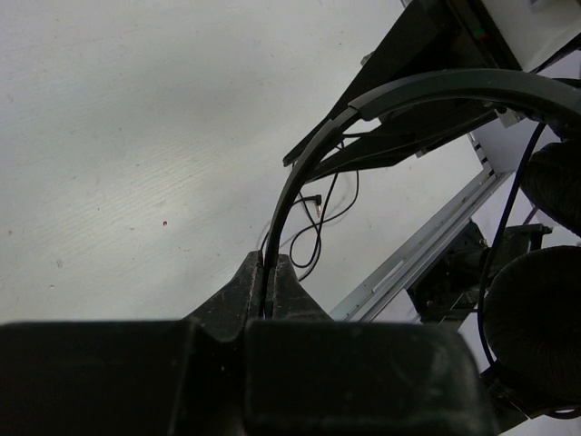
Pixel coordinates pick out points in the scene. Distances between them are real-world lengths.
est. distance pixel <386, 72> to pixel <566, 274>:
13 cm
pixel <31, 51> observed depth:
32 cm
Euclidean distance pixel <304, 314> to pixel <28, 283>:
30 cm
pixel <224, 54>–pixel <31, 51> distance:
19 cm
